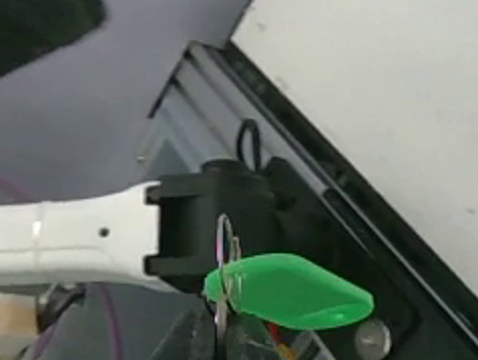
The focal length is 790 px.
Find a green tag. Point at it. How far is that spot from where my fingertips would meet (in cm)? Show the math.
Where the fingertips would meet: pixel (219, 326), depth ≈ 14.9 cm
Green tag: pixel (276, 288), depth ≈ 15.0 cm
Ahead = object depth - fingertip depth = 15.0 - 14.9 = 0.1 cm
Right of the fingertips ≈ 1.1 cm
Down from the fingertips ≈ -0.7 cm
Straight-line distance = √(ahead² + right² + down²) = √(0.1² + 1.1² + (-0.7)²) = 1.3 cm
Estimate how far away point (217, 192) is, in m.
0.50
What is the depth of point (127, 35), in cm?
75.5
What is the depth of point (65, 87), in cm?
75.7
